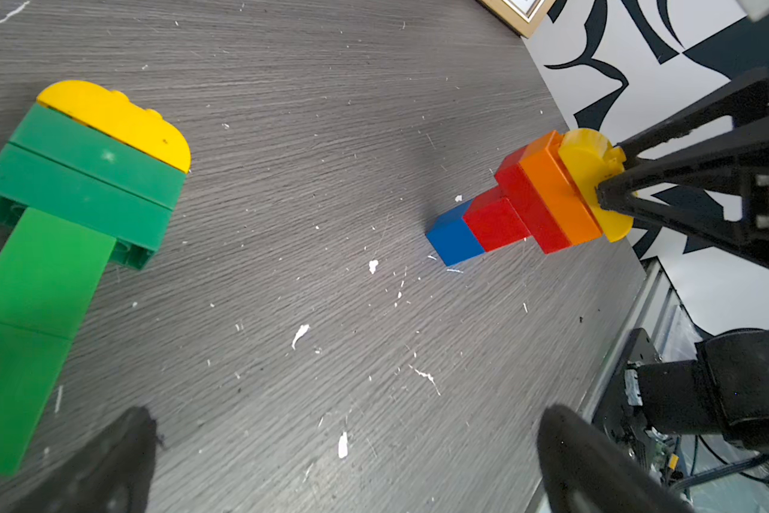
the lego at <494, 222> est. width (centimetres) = 3.5
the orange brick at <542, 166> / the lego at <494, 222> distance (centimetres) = 5.2
